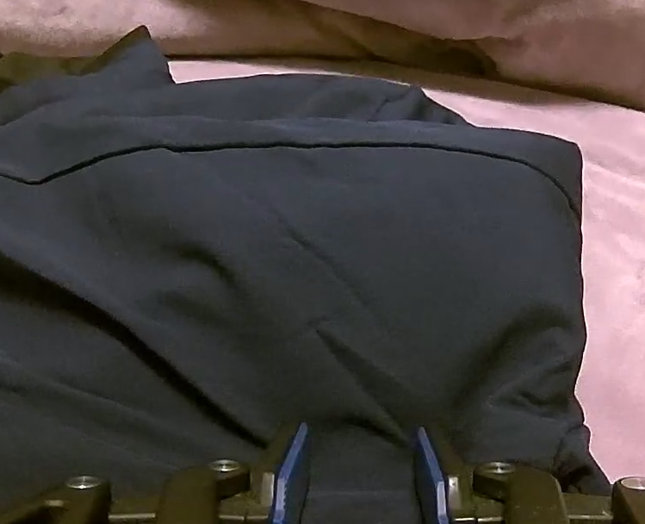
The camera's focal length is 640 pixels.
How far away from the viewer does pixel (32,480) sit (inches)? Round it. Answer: Around 5 in
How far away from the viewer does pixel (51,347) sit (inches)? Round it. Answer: Around 6 in
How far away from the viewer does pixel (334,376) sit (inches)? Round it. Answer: Around 6 in
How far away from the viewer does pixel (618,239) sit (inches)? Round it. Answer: Around 10 in
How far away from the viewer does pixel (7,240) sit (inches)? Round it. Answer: Around 6 in
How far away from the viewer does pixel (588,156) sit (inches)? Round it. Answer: Around 13 in
